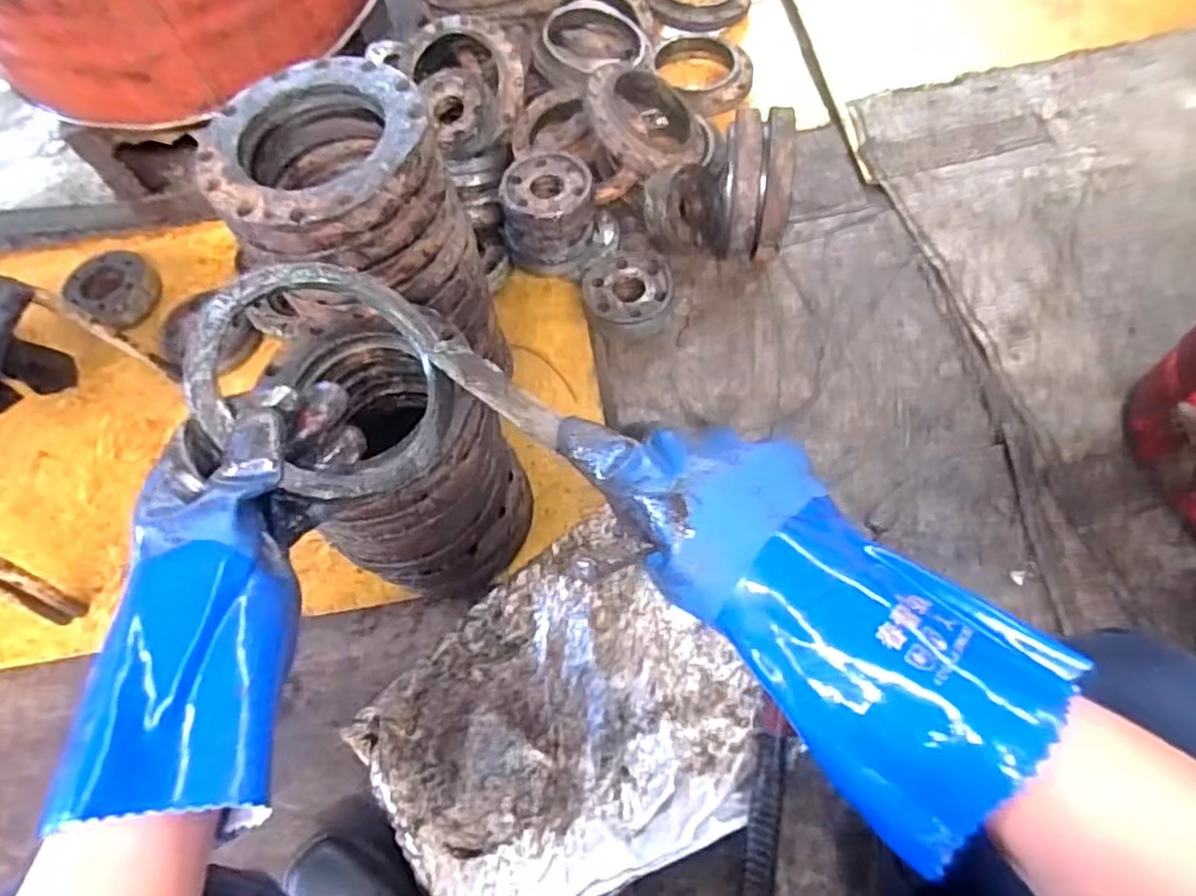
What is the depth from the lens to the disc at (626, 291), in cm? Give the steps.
Opposite edges: (581, 291), (673, 291)
Real span across the line of sight ≈ 12.6 cm
Apparent span = 673 - 581 = 92 px
Focal length ≈ 720 px
Depth = focal length * real span / apparent span = 720 * 12.6 / 92 = 98.6 cm
